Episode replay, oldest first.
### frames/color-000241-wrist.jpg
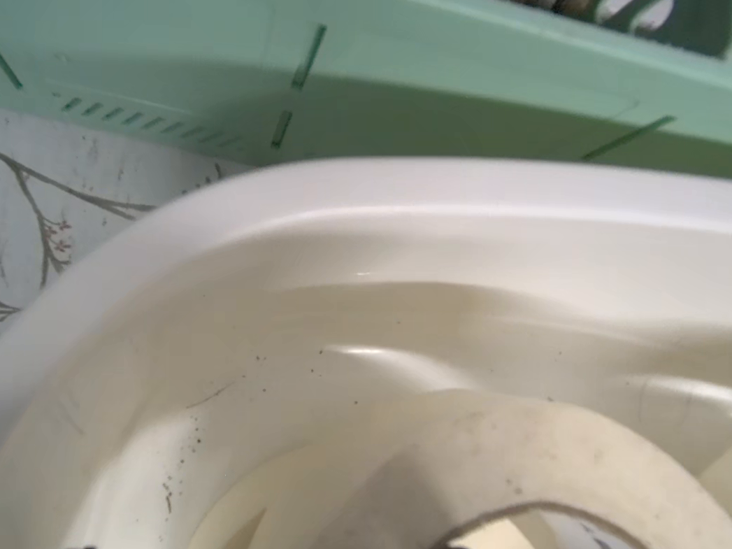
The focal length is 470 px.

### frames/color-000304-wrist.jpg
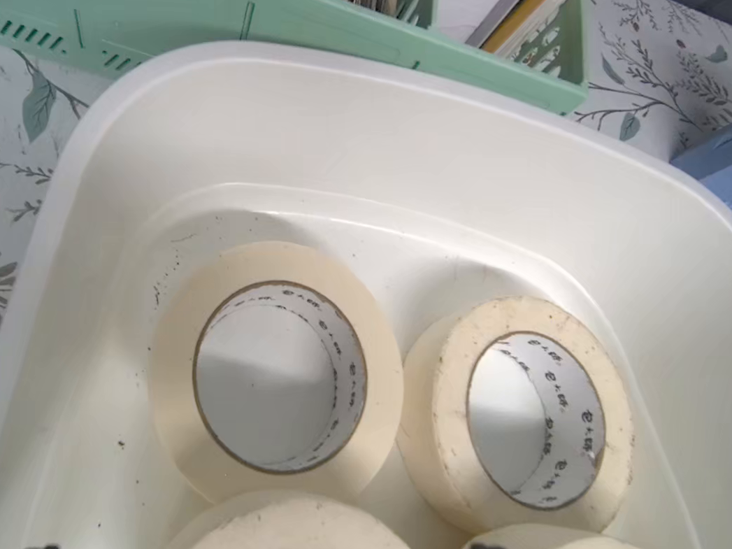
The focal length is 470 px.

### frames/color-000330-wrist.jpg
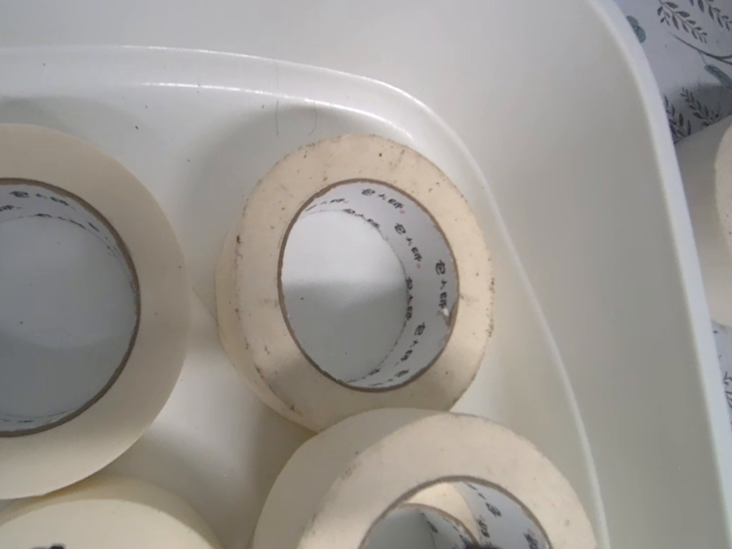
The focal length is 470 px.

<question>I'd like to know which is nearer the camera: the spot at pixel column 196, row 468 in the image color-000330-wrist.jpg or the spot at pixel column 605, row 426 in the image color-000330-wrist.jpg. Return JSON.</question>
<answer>{"answer": "spot at pixel column 196, row 468 in the image color-000330-wrist.jpg"}</answer>
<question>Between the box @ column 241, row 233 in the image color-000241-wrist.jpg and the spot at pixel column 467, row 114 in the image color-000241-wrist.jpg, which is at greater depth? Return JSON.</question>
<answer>{"answer": "spot at pixel column 467, row 114 in the image color-000241-wrist.jpg"}</answer>
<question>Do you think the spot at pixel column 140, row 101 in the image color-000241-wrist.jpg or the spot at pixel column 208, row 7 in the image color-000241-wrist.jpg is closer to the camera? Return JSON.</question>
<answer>{"answer": "spot at pixel column 208, row 7 in the image color-000241-wrist.jpg"}</answer>
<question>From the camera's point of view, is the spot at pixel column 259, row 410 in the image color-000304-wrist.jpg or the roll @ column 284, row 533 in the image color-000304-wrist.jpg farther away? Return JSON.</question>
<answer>{"answer": "spot at pixel column 259, row 410 in the image color-000304-wrist.jpg"}</answer>
